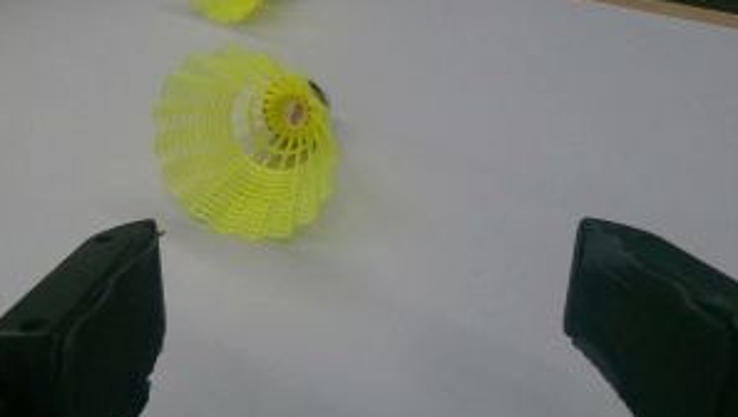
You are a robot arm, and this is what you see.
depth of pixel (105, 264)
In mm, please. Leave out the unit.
72

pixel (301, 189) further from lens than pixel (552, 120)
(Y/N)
N

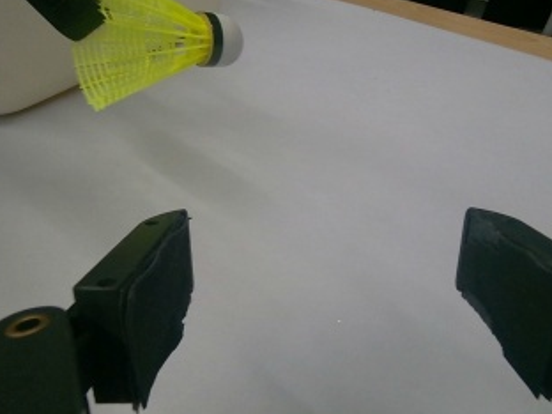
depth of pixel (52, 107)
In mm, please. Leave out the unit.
302

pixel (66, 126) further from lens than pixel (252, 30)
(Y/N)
N

